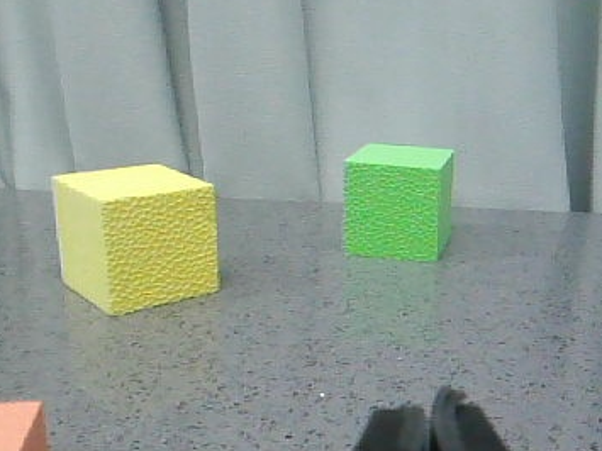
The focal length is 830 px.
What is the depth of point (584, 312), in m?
0.45
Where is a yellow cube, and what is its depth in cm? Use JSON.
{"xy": [136, 224], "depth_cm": 40.9}
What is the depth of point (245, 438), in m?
0.31
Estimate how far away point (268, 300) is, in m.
0.44
